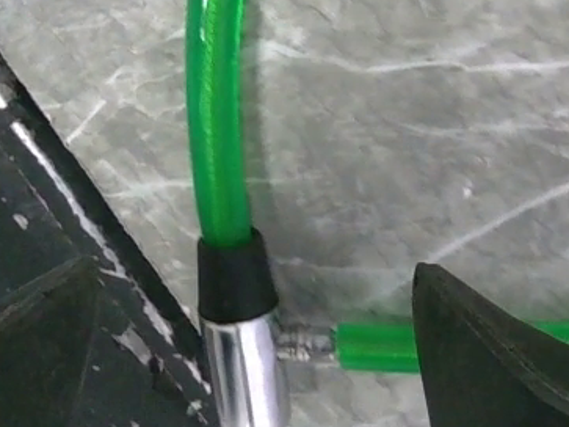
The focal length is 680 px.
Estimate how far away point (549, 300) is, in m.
0.18
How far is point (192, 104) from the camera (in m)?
0.17
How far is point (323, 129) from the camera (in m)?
0.17
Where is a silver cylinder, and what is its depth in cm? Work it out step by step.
Position in the image: (248, 382)
Endpoints: (212, 385), (282, 373)
Apparent size = √((282 − 212)² + (385 − 373)²) = 71 px
Physical size ≈ 1.9 cm
Depth = focal length × physical size ÷ apparent size = 680 × 1.9 ÷ 71 = 18.2 cm
